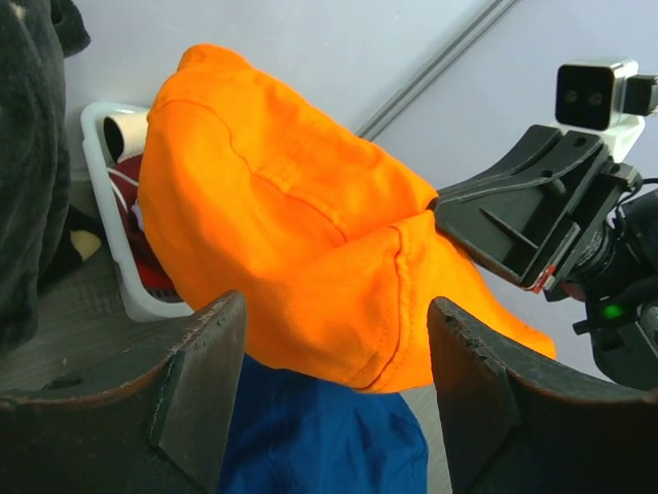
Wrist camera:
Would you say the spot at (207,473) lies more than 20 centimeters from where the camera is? No
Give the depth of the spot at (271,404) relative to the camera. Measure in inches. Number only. 10.4
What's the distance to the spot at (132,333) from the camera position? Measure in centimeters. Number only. 48.5
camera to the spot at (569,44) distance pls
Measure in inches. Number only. 27.4
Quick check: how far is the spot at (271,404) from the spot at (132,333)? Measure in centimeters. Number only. 28.5
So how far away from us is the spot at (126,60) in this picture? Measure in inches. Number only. 18.2
